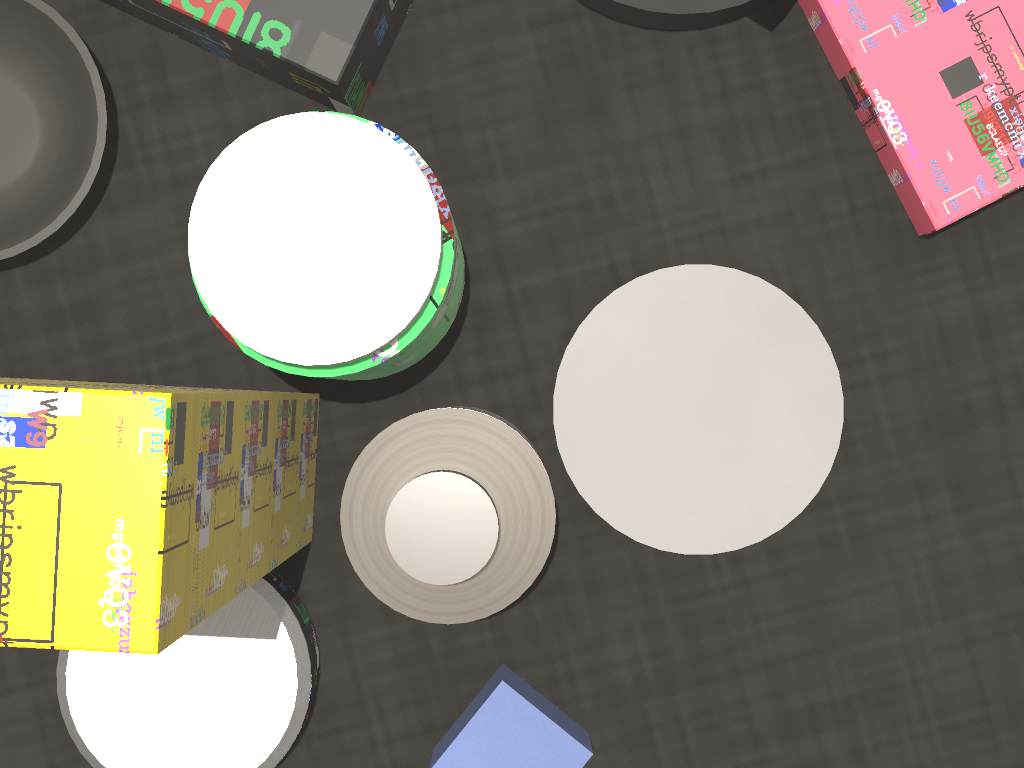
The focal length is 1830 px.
depth from camera for the can located at x=199, y=690
a: 16.3 inches
b: 23.9 inches
Answer: b
If you measured straight from the can located at x=199, y=690 to the bottle located at x=448, y=515 with a ruler, what would you get?
a: 11.5 inches
b: 6.5 inches
c: 2.1 inches
d: 3.7 inches
Answer: b
In this photo, does pixel x=326, y=749 lie less than 11 inches from the point the shot was taken from?
a: No
b: Yes
Answer: a
What is the true 3D distance from the coaster located at x=698, y=409 to the jar located at x=326, y=248?
a: 13.4 inches
b: 4.1 inches
c: 7.4 inches
d: 2.3 inches
Answer: c
